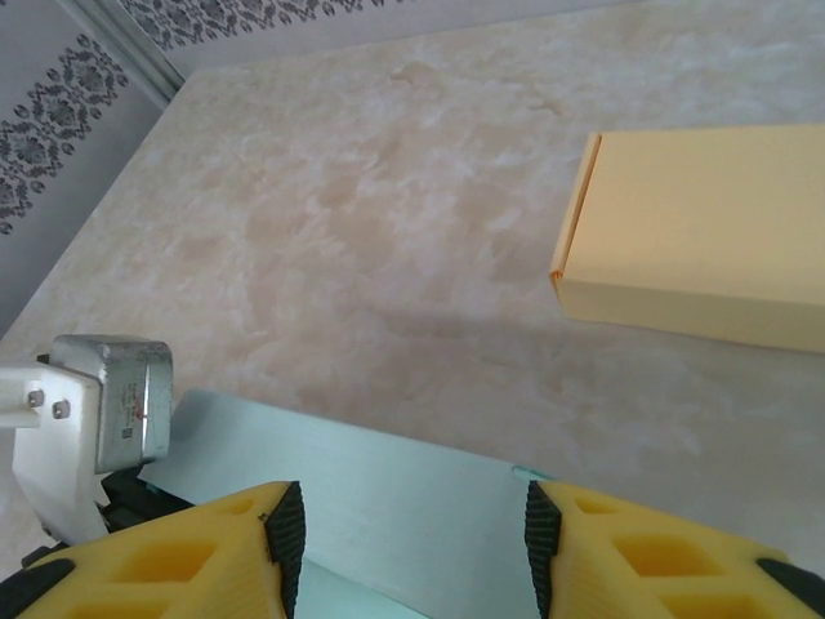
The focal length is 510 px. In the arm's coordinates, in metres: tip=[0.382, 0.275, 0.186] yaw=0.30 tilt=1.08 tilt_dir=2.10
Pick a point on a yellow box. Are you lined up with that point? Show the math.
Yellow box: at (694, 226)
Where the gripper would land if it went straight down: (473, 536)
Error right in the picture: about 0.092 m
Error up in the picture: about 0.145 m
Picture right, in the arm's axes = (cos(yaw), sin(yaw)) = (cos(0.30), sin(0.30)) = (0.955, 0.296)
Picture up, in the arm's axes = (-sin(yaw), cos(yaw)) = (-0.296, 0.955)
Move = error right * picture right + error up * picture up = 0.092 * (0.955, 0.296) + 0.145 * (-0.296, 0.955) = (0.045, 0.166) m
Target = tip + move = (0.382, 0.275) + (0.045, 0.166) = (0.427, 0.441) m
Length of the move = sqrt(0.045^2 + 0.166^2) = 0.172 m
Lined up (within 0.02 m)? 0.172 >= 0.02, so no
